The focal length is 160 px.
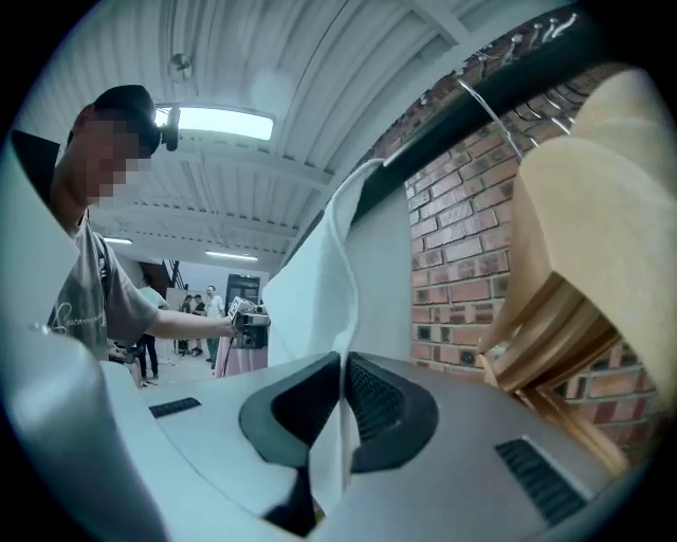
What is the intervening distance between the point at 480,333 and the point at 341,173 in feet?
4.82

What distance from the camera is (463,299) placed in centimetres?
38.3

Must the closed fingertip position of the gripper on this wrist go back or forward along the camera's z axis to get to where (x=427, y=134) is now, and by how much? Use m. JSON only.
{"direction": "back", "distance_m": 0.028}

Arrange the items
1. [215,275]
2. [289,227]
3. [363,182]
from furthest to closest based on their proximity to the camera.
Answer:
[215,275] > [289,227] > [363,182]

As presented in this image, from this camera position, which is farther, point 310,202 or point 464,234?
point 310,202

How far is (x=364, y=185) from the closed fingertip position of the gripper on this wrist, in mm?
133

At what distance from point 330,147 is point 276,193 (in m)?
1.02

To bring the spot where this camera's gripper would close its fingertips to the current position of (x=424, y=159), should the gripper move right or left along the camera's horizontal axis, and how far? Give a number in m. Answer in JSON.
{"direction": "right", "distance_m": 0.066}

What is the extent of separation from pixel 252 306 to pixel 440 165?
2.700 feet

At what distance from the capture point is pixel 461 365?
34.6 cm

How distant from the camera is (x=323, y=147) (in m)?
1.33

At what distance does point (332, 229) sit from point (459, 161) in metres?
0.61

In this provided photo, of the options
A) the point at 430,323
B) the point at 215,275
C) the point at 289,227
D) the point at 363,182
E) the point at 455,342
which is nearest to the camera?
the point at 363,182

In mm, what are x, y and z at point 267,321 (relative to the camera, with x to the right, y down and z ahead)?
(-200, 128, 395)

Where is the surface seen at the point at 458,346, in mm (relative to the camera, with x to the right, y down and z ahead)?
(331, 207, 369)

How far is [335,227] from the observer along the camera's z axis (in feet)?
0.39

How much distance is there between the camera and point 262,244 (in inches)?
140.14

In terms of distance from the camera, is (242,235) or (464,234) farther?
(242,235)

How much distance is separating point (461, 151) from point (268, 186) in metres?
2.13

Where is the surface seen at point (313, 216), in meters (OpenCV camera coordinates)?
(-0.342, -0.697, 1.858)

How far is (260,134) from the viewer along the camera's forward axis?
0.80m

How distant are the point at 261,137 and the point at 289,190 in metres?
1.14

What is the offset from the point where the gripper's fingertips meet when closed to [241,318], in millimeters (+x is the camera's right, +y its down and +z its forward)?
(-289, 78, 310)

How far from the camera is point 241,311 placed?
42.2 cm

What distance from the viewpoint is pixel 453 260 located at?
427 mm

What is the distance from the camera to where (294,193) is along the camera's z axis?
78.53 inches

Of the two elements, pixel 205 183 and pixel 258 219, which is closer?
pixel 205 183
